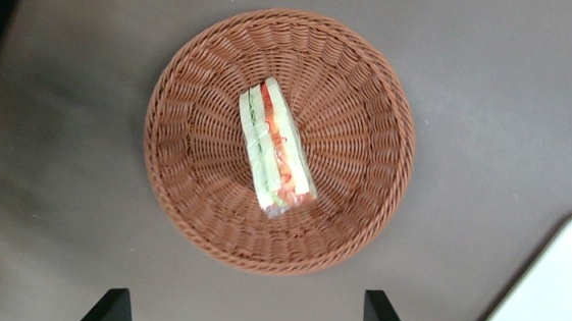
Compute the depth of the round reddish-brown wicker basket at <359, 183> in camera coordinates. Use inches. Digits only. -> 18.7
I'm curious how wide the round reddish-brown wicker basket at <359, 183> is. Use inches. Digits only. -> 11.5
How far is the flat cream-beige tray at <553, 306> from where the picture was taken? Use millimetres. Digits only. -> 508
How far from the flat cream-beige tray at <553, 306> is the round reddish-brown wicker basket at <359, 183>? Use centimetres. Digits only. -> 30.6
